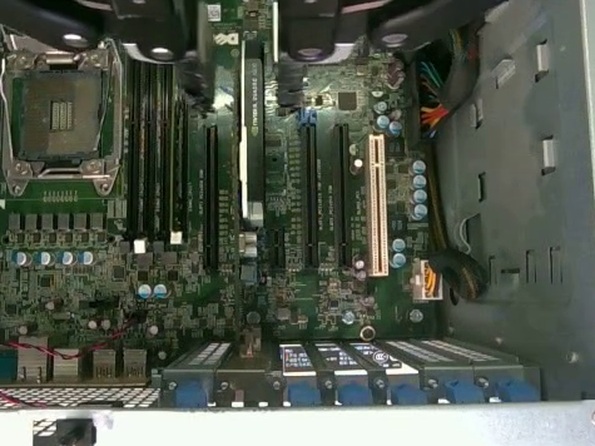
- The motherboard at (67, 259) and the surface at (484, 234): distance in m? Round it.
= 0.24
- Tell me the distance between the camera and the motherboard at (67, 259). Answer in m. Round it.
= 0.29
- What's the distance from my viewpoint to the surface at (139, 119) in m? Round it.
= 0.31
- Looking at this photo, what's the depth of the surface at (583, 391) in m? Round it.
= 0.17
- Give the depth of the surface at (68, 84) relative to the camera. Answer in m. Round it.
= 0.31
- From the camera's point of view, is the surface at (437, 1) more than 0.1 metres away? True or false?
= false
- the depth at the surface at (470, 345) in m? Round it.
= 0.25
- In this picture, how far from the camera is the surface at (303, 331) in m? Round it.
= 0.30
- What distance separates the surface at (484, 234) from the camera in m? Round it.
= 0.25
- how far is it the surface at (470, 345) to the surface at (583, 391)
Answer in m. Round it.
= 0.08
